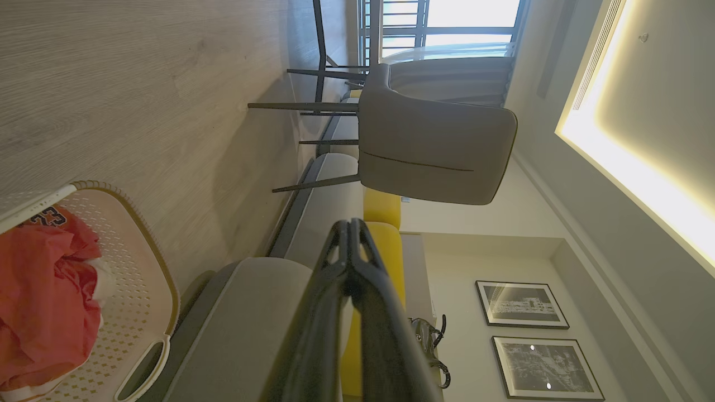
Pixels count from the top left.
| the spot at (524,145) distance from viewpoint (centimetres) | 369 |
| the grey chair near (435,151) range from camera (centimetres) | 98 |
| camera-to-spot at (550,175) distance (centimetres) | 318 |
| the spot at (557,220) depth (centimetres) | 282 |
| point-to-point distance the grey chair near (435,151)–the spot at (548,124) (centimetres) | 306 |
| the spot at (548,124) camera depth (centimetres) | 319 |
| distance between the spot at (550,175) and the spot at (524,145) (centimetres) | 68 |
| closer to camera (the spot at (613,280) vs the spot at (364,130)) | spot at (364,130) |
